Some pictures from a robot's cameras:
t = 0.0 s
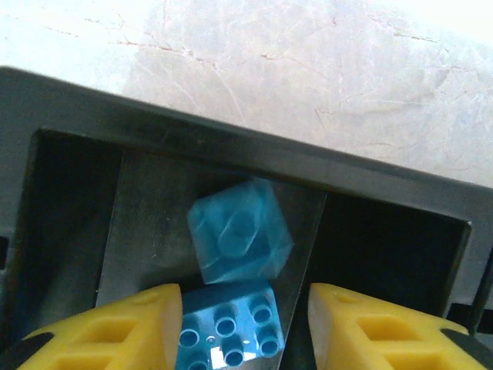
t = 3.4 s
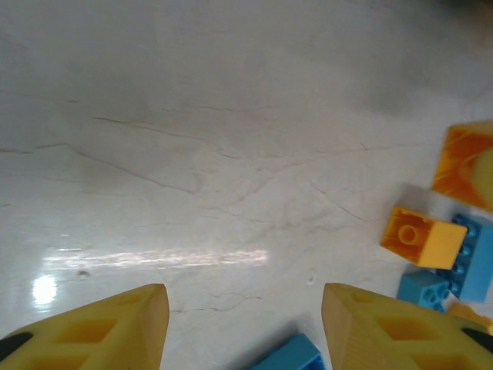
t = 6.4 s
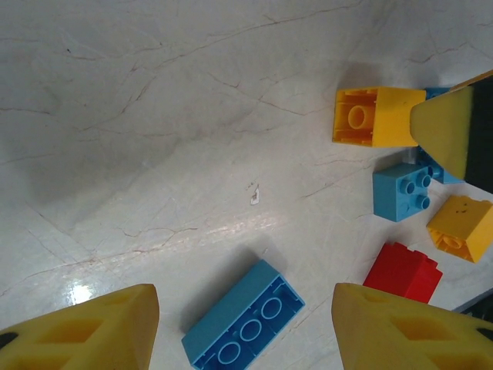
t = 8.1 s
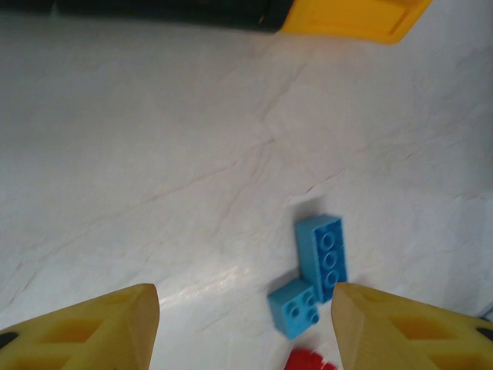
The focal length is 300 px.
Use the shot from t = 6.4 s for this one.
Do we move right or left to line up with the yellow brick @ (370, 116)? Right.
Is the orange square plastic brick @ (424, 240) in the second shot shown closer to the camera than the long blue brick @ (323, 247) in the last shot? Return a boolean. True
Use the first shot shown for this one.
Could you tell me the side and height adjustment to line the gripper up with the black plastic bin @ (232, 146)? 3 millimeters to the left / 52 millimeters up.
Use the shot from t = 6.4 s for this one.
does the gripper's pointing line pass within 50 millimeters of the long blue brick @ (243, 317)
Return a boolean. False
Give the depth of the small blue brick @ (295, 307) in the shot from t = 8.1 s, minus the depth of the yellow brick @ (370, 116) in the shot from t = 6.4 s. 58 millimeters.
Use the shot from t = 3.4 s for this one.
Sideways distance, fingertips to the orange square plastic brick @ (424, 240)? 117 millimeters to the right.
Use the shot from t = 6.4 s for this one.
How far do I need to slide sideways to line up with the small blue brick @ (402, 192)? 104 millimeters to the right.
